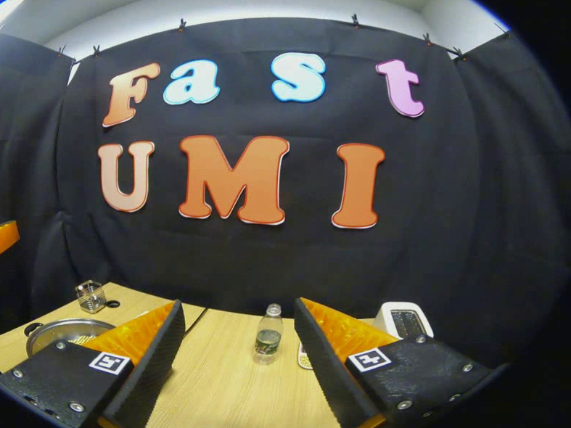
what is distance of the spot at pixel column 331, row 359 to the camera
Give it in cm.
~7.6 centimeters
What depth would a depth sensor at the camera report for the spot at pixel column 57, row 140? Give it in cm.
~59.3 centimeters
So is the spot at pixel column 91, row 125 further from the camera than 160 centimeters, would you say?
no
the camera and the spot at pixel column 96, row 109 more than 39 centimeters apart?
yes
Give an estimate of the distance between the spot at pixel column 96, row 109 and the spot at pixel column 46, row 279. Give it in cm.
~86.6 centimeters
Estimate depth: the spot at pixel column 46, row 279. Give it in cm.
~59.4 centimeters
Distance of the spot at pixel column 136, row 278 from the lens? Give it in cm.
~73.7 centimeters
